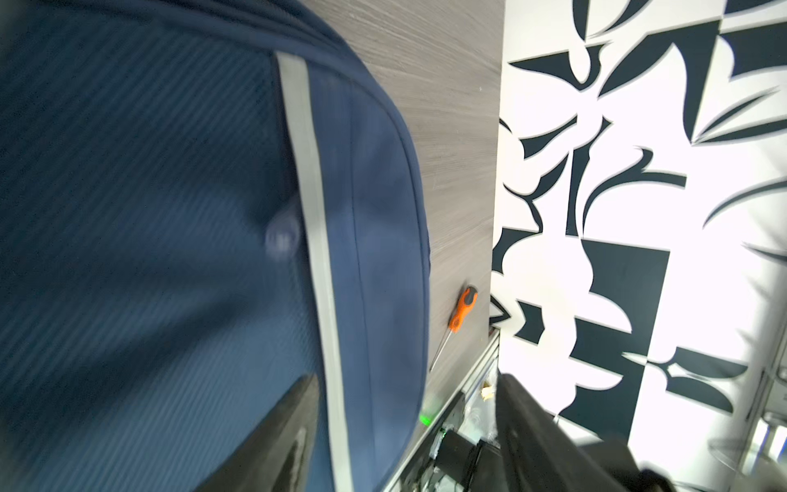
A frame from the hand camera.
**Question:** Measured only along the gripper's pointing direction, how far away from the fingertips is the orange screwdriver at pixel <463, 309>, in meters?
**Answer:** ~0.325 meters

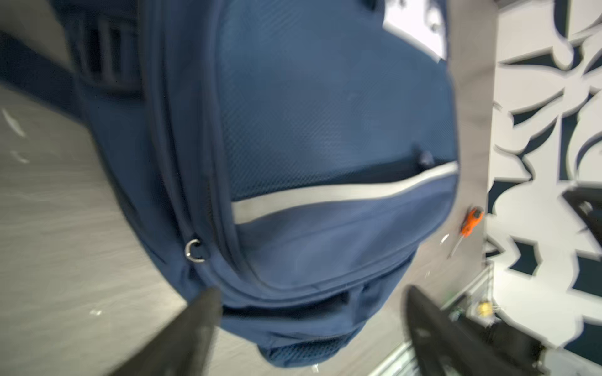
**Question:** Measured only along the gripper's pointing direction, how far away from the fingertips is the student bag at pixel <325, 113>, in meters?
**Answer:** ~0.066 meters

